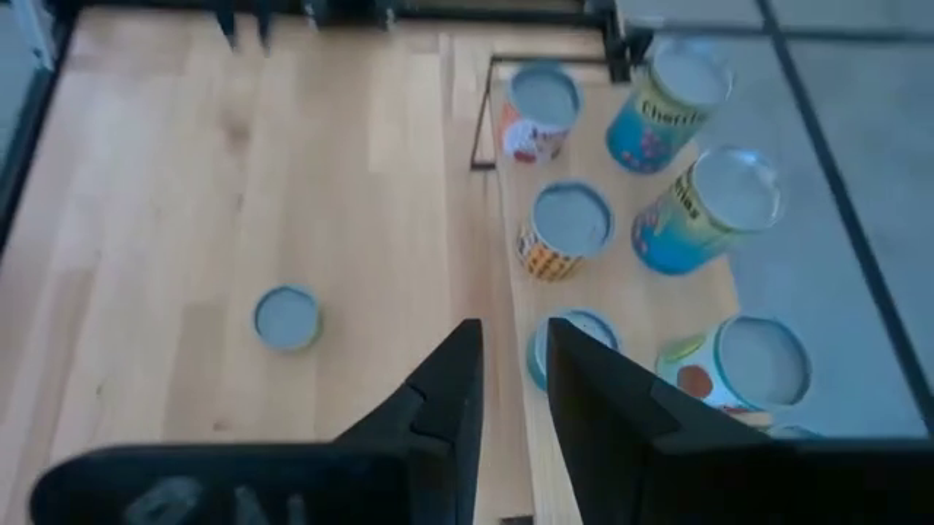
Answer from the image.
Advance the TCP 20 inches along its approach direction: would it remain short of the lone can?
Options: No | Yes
No
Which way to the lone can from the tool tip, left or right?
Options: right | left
left
